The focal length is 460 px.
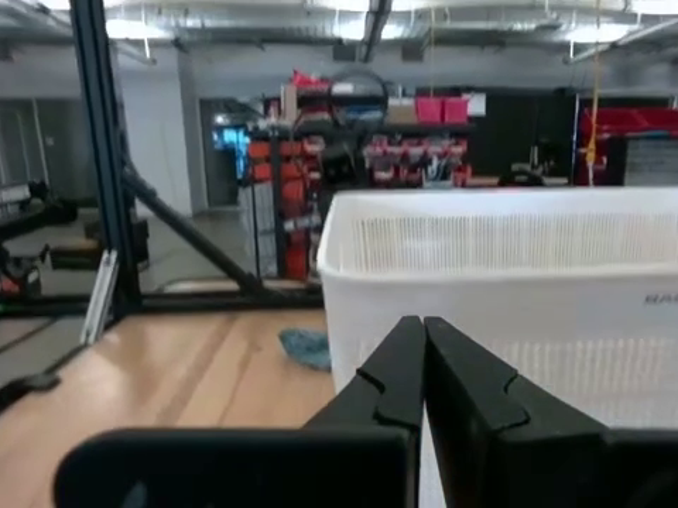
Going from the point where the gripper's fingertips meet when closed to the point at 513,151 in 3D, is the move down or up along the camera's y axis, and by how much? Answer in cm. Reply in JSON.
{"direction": "up", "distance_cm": 98.6}

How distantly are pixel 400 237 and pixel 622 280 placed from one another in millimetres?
290

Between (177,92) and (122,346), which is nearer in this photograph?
(122,346)

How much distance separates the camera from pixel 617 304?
0.148 metres

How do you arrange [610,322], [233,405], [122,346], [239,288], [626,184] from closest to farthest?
[610,322], [233,405], [122,346], [239,288], [626,184]

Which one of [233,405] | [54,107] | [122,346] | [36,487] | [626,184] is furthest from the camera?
[54,107]

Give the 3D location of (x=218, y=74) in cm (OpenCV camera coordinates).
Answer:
(-124.7, -187.7, 487.1)

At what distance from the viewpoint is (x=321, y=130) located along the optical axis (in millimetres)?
2445

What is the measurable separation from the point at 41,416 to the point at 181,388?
13.2 centimetres

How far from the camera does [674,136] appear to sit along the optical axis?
6.976 feet

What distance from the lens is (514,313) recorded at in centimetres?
15.1

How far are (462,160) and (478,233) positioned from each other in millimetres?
1970

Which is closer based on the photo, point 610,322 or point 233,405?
point 610,322

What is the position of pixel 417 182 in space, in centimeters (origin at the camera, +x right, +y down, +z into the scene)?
(40.3, -36.2, 230.5)

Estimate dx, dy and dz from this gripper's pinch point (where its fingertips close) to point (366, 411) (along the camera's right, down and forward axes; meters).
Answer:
(-0.016, 0.002, -0.047)

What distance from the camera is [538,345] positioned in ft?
0.508

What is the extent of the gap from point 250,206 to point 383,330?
2689mm

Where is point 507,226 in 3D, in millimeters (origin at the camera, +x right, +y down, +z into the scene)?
(165, -27, 433)

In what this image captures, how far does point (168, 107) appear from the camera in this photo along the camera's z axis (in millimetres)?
4905

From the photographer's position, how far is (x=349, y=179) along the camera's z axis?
0.626 m

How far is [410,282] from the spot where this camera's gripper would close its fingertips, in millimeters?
42

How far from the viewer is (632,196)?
41.9 centimetres

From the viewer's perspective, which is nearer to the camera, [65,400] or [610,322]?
[610,322]

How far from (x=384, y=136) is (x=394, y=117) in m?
0.100

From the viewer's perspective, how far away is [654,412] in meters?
0.163

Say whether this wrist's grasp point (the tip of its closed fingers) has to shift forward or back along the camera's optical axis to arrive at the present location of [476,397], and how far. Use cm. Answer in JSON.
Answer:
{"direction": "back", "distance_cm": 4.4}

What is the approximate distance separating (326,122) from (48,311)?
6.240 feet
